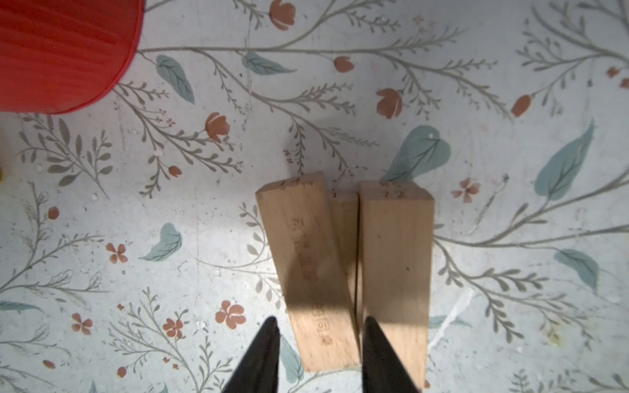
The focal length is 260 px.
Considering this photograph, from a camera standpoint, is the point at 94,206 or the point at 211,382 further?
the point at 211,382

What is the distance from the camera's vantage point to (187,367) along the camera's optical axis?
0.16 meters

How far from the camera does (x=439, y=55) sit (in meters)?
0.10

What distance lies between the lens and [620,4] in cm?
9.0

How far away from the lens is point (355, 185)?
12.0cm

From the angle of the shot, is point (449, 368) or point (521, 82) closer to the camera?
point (521, 82)

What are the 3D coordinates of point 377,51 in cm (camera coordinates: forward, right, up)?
(10.4, 2.6, 5.6)

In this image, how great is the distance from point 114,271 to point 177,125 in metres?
0.09

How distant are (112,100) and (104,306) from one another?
0.360ft

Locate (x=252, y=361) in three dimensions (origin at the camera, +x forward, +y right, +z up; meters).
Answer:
(0.074, -0.017, -0.042)

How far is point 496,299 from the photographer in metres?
0.13

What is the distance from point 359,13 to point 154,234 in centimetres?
13.9

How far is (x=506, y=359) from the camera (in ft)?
0.44

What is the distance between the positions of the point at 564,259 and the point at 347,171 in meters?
0.10

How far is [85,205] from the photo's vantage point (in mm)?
141

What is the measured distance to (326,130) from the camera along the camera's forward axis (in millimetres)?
115

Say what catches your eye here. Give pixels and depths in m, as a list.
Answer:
- straight plank [395,269]: 0.097 m
- skewed plank [312,277]: 0.102 m

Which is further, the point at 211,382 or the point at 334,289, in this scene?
the point at 211,382
